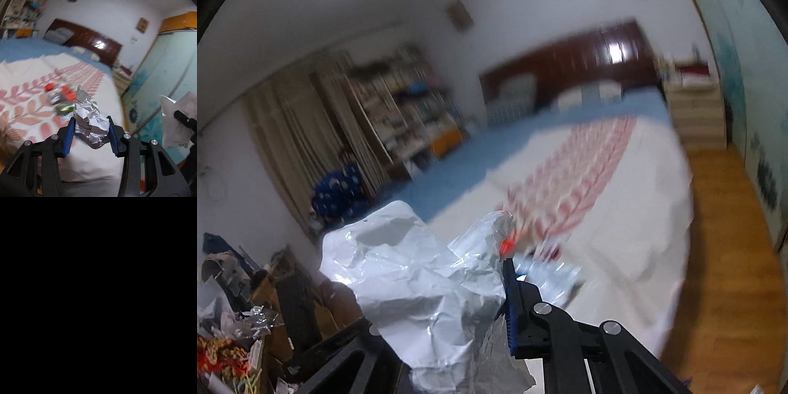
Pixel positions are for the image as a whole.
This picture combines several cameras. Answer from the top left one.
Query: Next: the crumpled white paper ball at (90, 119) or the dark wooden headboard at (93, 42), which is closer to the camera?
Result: Between the dark wooden headboard at (93, 42) and the crumpled white paper ball at (90, 119), the nearer to the camera turns out to be the crumpled white paper ball.
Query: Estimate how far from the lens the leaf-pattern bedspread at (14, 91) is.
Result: The depth of the leaf-pattern bedspread at (14, 91) is 0.9 feet.
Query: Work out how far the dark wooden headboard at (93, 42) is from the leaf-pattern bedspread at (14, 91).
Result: The dark wooden headboard at (93, 42) and the leaf-pattern bedspread at (14, 91) sit about 6.4 feet from each other.
